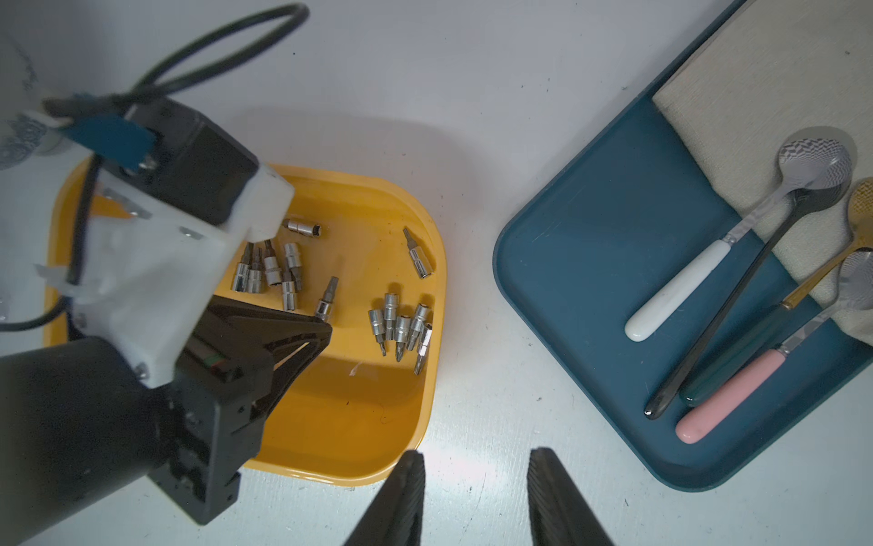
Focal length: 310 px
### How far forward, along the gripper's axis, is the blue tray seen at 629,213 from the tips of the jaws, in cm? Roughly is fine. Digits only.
16

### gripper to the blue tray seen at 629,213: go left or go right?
right

